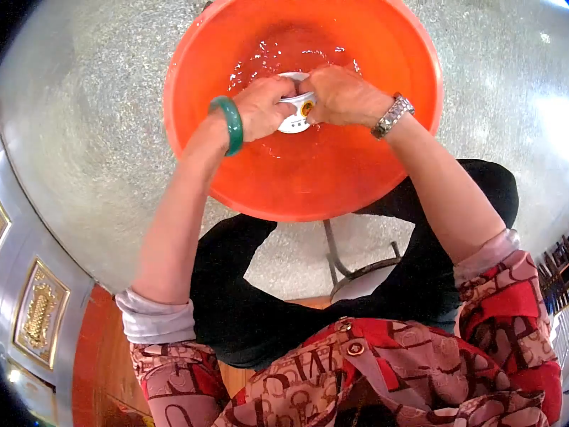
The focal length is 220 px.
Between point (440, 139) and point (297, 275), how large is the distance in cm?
75.6

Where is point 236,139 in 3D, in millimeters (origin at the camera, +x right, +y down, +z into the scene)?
(-46, -69, 194)

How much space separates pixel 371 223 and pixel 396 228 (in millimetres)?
120

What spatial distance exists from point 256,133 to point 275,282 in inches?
33.21

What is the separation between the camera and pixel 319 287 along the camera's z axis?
0.996m

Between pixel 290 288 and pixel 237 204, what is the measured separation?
801mm

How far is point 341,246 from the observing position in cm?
76.9

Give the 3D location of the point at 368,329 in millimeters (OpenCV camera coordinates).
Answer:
(65, 94, 149)

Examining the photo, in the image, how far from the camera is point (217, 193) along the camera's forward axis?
11.24 inches

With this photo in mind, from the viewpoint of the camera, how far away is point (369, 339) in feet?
0.445

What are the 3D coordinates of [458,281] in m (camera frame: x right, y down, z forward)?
(0.184, 0.074, 0.171)

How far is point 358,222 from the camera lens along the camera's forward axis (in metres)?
0.699

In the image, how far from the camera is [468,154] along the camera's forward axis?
49.6 cm

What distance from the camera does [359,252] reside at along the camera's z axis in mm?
812

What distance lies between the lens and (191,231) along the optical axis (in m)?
0.196

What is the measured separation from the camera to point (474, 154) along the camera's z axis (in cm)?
49.4
